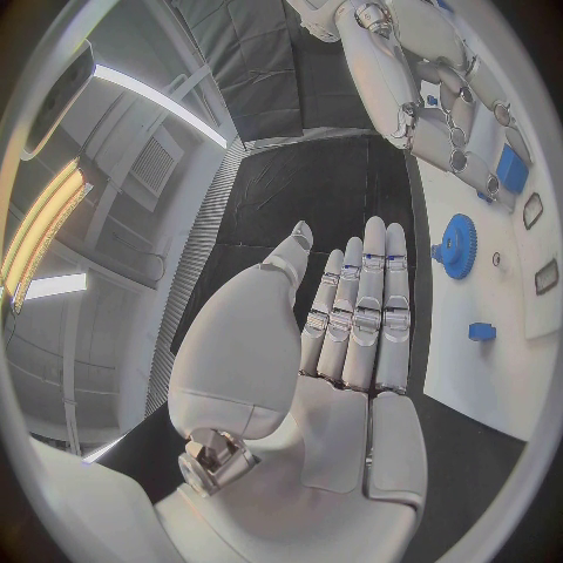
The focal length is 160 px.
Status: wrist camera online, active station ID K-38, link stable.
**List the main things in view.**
Two robotic hands, a blue gear, some blue blocks, a white surface, black covering material and ceiling lights are in view.

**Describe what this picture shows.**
A fisheye view shows a pale robotic hand with its fingers extended beside a white surface holding blue parts, with another robotic hand at the upper right.

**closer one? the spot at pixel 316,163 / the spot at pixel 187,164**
The spot at pixel 316,163.

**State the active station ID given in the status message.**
K-38

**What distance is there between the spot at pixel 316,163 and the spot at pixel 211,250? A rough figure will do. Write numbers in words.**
Thirty-seven inches.

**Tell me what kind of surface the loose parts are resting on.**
They are resting on a smooth white surface.

